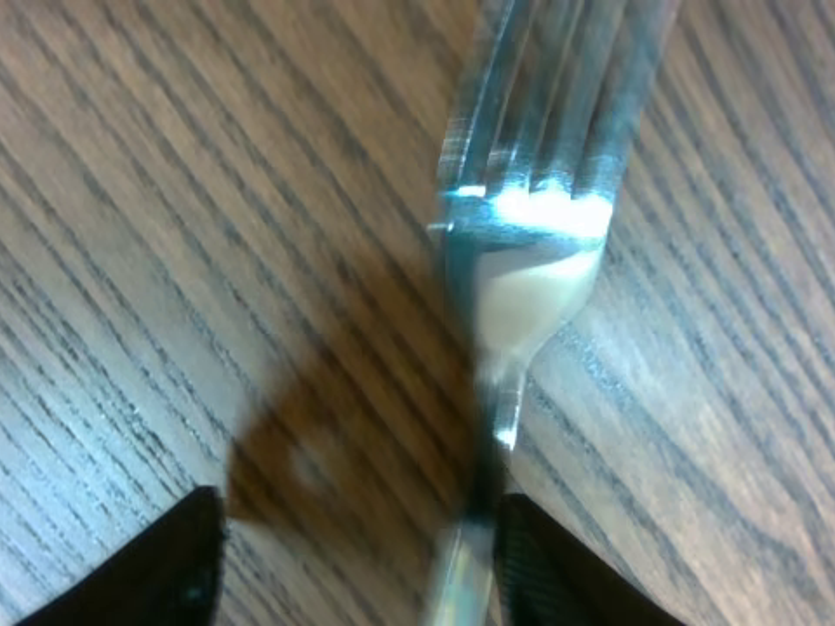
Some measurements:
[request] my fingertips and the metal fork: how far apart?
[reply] 0.079m.
